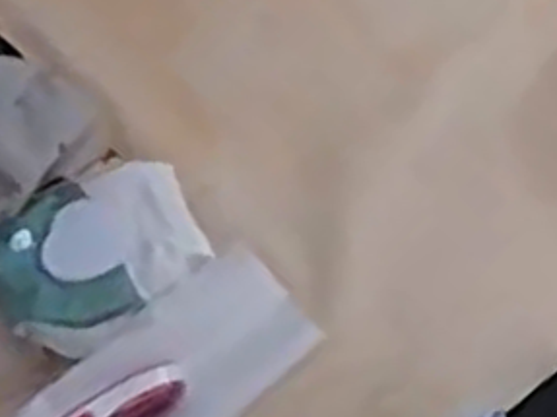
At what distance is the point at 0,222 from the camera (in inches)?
43.80

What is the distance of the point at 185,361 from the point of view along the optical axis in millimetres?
1085

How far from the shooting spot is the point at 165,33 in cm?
132.7

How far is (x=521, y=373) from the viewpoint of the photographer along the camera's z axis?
3.459 ft

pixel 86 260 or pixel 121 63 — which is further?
pixel 121 63

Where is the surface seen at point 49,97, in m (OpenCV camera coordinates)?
(-0.186, -0.090, 1.114)

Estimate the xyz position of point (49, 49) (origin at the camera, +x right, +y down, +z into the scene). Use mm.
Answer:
(-219, -152, 1311)

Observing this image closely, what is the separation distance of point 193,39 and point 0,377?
15.96 inches

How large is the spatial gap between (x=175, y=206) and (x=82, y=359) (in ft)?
0.502

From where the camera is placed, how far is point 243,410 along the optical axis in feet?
3.594

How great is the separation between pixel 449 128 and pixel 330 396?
32.6cm

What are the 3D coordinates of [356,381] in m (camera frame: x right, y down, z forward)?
(0.062, 0.139, 1.063)

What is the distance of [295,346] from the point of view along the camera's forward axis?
109.8 cm

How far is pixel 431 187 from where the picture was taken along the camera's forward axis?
1244 mm

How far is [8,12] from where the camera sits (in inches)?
51.72

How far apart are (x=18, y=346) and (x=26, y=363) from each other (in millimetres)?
18

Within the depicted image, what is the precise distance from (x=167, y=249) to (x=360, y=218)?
21.3cm

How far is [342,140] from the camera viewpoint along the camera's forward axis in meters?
1.294

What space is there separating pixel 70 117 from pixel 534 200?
0.413m
